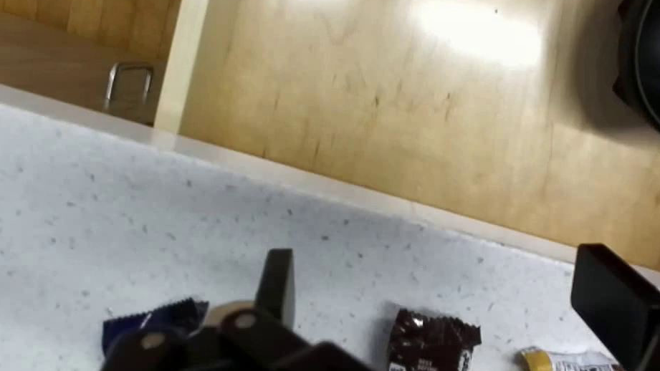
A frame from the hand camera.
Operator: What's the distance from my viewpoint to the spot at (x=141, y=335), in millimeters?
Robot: 106 millimeters.
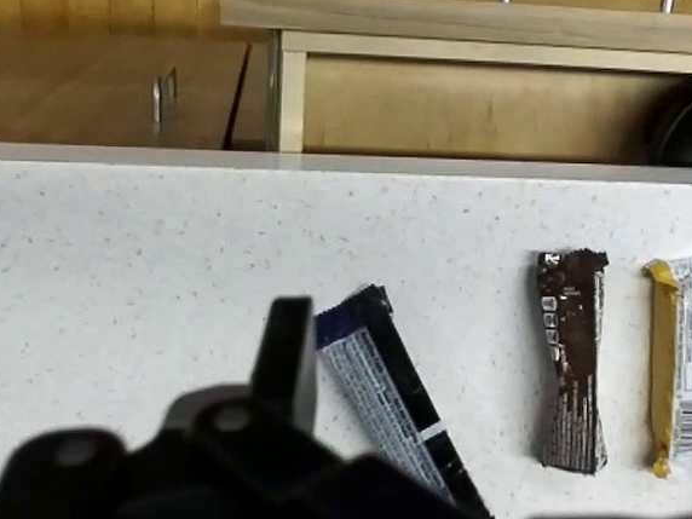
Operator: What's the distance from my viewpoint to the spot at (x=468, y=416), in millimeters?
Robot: 475 millimeters.
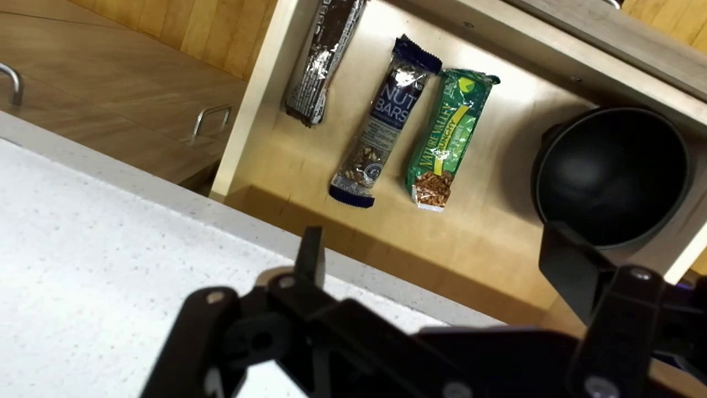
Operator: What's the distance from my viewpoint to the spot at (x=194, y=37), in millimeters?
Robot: 1050 millimeters.
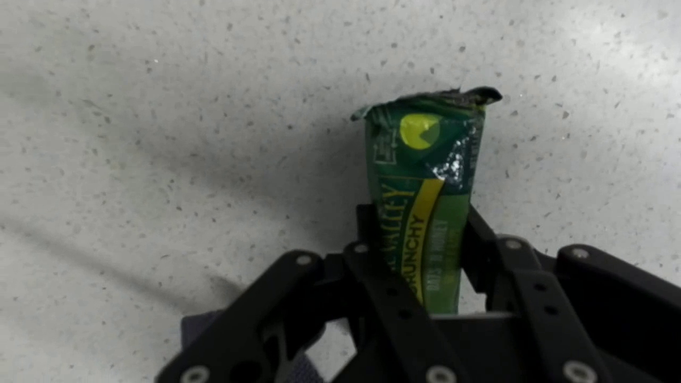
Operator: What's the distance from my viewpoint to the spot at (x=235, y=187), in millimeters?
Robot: 174 millimeters.
